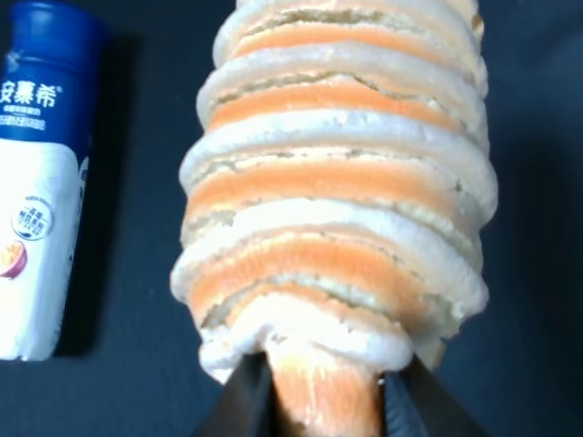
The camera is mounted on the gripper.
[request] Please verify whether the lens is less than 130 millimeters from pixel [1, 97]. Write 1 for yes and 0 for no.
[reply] 0
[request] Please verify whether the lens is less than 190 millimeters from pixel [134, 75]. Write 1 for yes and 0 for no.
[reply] 0
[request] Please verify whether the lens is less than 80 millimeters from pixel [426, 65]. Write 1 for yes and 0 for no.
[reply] 0
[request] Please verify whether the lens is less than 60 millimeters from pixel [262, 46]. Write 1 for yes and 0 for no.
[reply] 0
